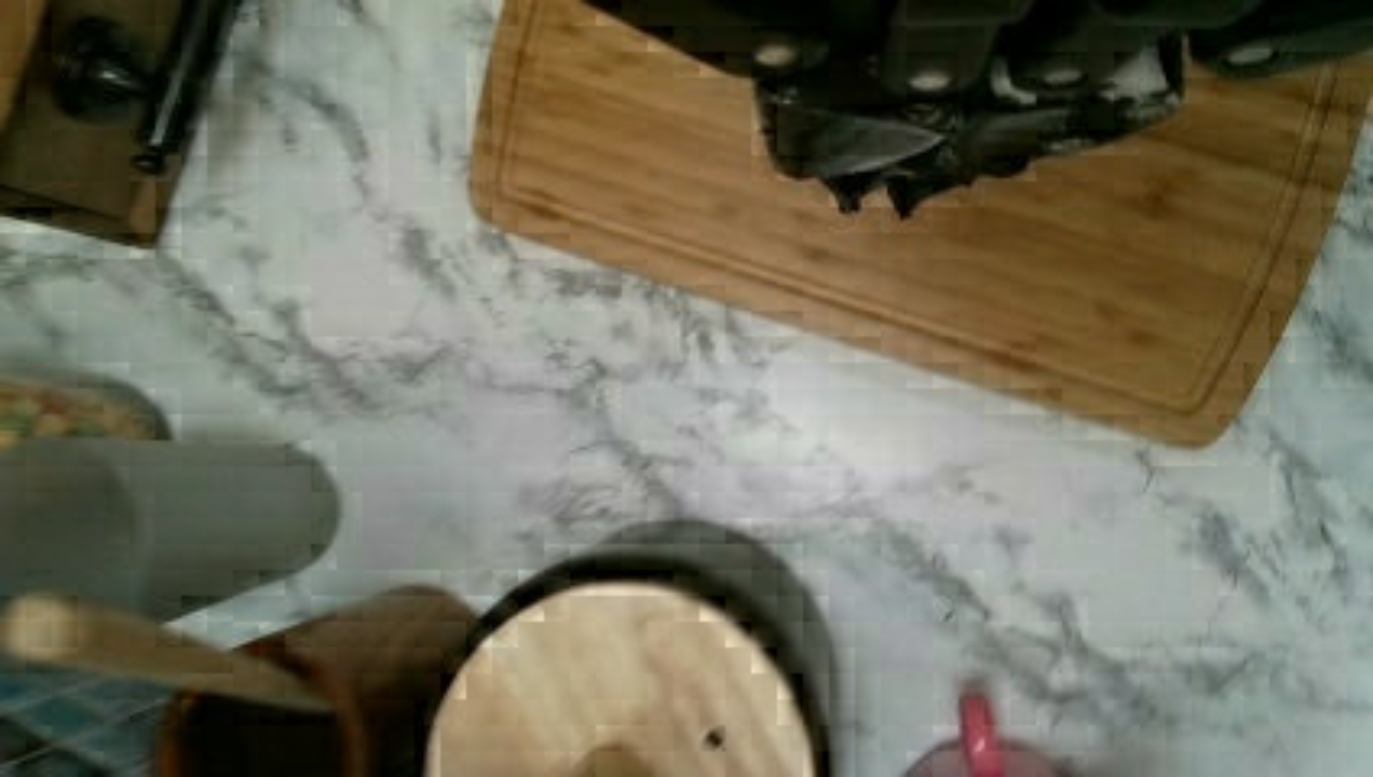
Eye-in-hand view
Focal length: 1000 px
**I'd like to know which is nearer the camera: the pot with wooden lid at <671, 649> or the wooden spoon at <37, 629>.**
The wooden spoon.

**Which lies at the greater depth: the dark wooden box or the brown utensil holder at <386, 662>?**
The dark wooden box.

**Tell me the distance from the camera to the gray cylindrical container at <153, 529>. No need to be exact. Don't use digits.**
Four hundred millimetres.

